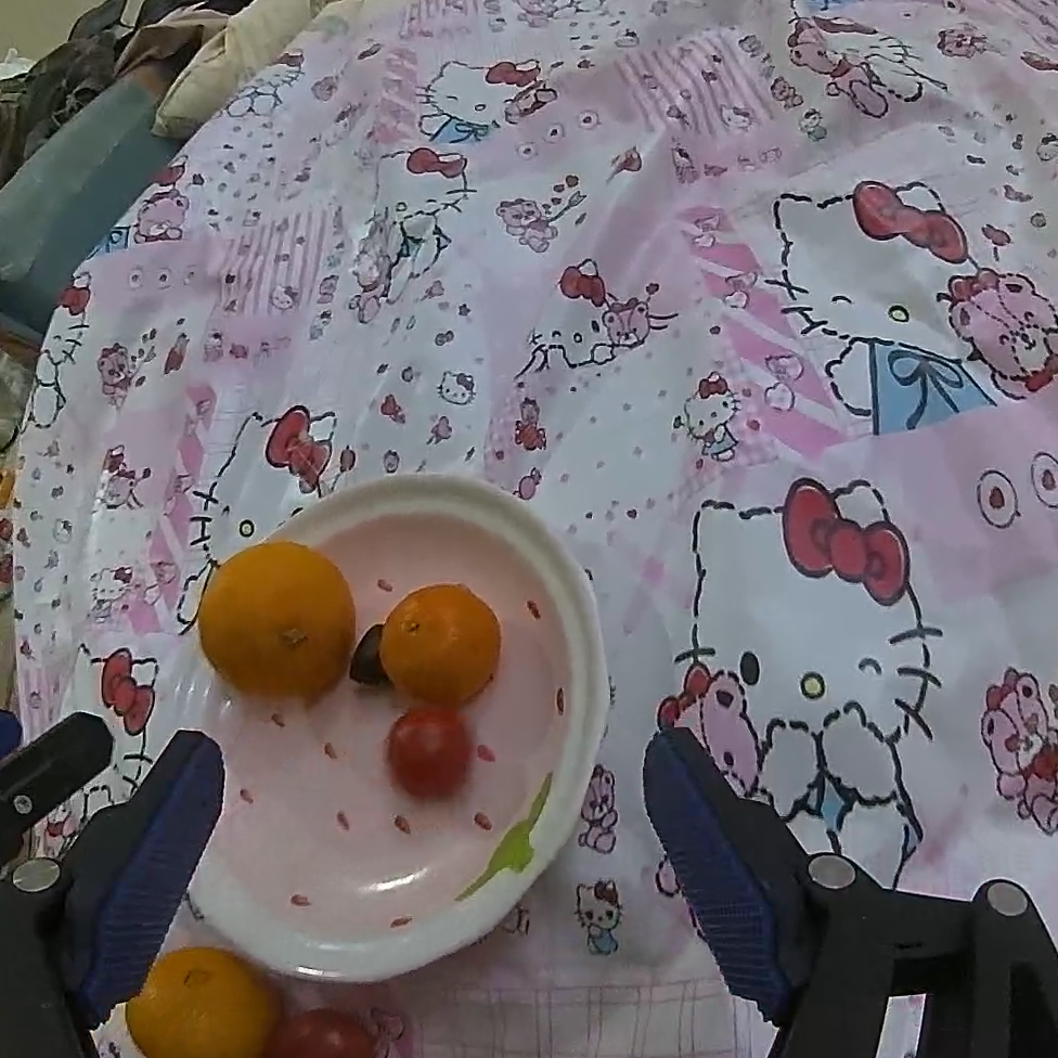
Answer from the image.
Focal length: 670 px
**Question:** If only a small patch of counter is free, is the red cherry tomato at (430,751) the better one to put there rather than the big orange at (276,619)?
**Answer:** yes

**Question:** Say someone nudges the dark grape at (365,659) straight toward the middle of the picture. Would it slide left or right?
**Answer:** right

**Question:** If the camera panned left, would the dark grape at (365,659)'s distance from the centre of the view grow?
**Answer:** no

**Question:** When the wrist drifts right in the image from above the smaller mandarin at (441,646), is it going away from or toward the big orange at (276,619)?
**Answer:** away from

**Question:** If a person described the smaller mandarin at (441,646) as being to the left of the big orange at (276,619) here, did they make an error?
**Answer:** yes

